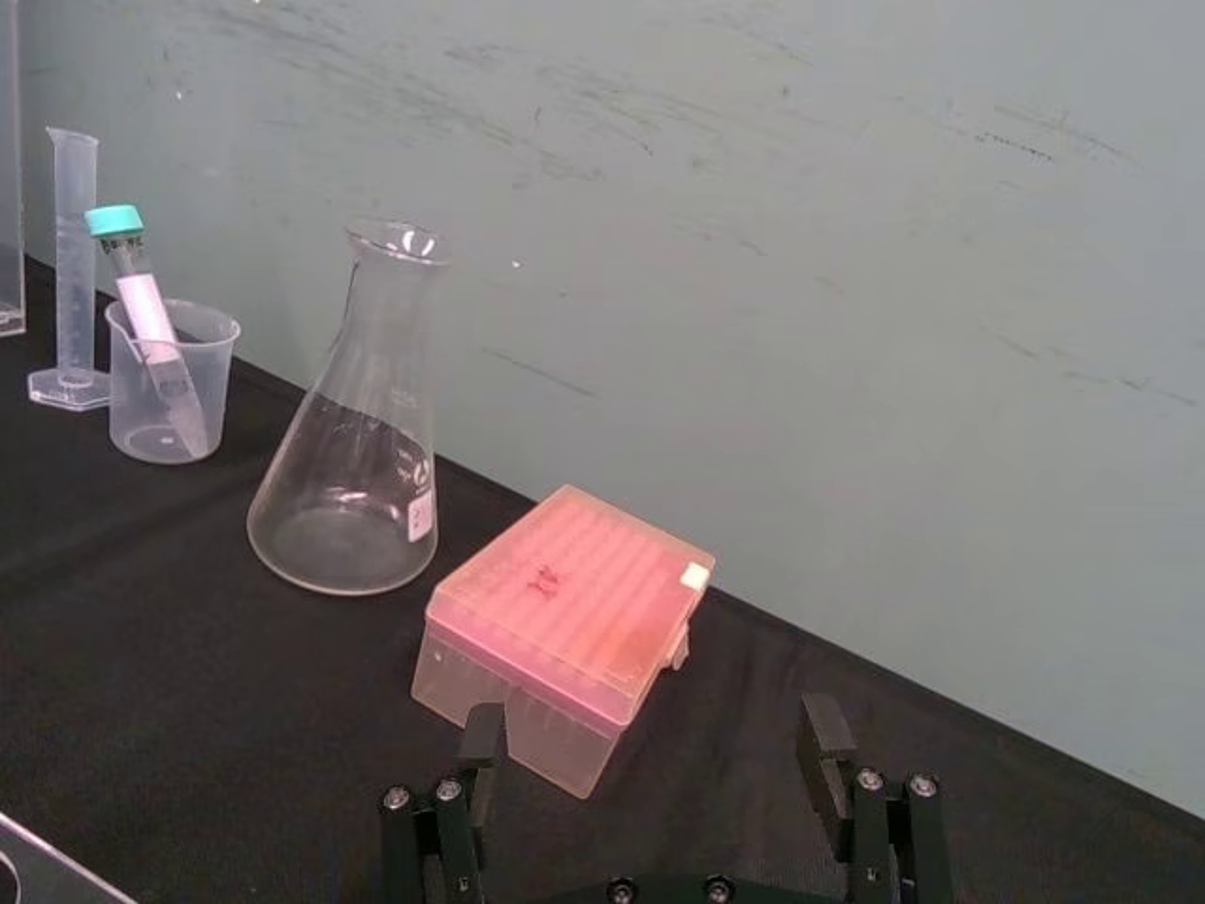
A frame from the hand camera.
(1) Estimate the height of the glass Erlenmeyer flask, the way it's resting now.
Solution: ~6.0 in.
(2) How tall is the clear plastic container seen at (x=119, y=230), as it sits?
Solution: ~4.2 in.
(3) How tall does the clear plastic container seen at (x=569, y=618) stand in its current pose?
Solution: ~2.3 in.
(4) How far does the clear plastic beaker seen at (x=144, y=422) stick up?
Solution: ~2.6 in.
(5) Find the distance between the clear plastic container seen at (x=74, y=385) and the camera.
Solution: ~15.4 in.
